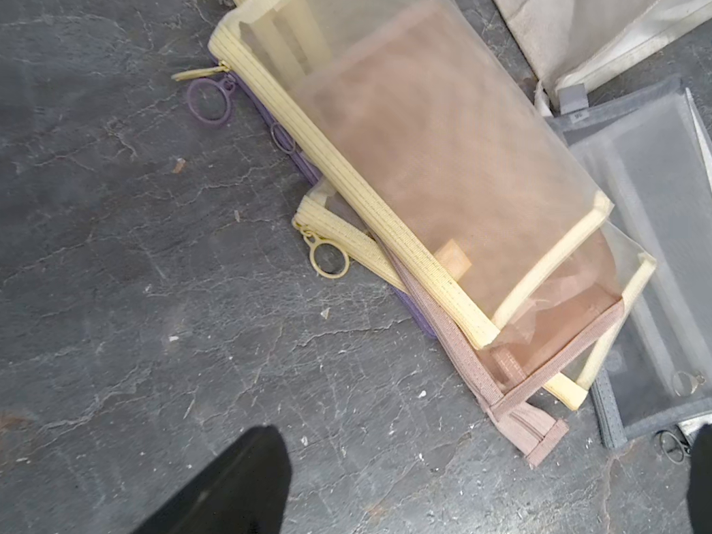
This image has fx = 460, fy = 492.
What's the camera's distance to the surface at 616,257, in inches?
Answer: Roughly 11.5 inches
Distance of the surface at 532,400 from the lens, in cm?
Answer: Roughly 29.5 centimetres
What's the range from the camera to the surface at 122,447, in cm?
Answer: Roughly 26.7 centimetres
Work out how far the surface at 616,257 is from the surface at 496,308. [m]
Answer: Roughly 0.111 metres
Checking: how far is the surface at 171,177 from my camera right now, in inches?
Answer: Roughly 11.5 inches
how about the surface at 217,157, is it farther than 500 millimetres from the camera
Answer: No
